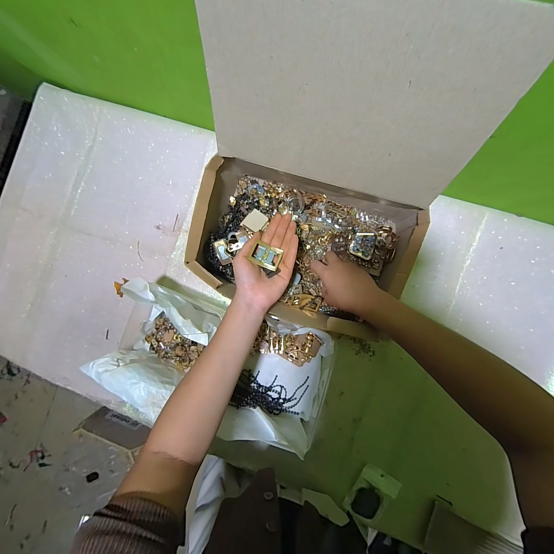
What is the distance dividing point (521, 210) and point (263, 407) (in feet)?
1.873

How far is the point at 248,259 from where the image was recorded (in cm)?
33.8

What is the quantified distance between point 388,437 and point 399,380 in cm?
11.0

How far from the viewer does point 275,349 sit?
410mm

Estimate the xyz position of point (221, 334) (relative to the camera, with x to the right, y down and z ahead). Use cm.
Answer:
(-7.3, 7.7, 31.3)

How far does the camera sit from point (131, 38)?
0.322 m

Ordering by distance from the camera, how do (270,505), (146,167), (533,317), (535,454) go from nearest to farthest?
(535,454) < (270,505) < (533,317) < (146,167)

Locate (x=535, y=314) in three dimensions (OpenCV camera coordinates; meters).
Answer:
(0.435, 0.064, 0.398)

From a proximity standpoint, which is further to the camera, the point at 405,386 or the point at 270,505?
the point at 405,386

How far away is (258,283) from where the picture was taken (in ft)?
1.078

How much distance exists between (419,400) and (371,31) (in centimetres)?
51.2

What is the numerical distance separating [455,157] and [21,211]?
2.605ft

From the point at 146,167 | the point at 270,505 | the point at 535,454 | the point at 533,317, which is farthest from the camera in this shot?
the point at 146,167

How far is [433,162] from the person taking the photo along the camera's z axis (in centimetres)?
27.5

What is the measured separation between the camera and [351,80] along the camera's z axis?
24.0 cm

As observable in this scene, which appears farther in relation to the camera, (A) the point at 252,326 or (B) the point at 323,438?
(B) the point at 323,438

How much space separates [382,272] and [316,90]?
297 millimetres

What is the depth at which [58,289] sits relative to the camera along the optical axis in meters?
0.510

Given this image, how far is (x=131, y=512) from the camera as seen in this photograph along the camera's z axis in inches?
7.68

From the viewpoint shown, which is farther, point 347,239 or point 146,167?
point 146,167

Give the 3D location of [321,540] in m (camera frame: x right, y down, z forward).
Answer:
(0.053, 0.313, 0.281)

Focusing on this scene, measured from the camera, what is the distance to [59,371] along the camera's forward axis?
495 millimetres

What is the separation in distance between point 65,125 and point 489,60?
0.715 metres
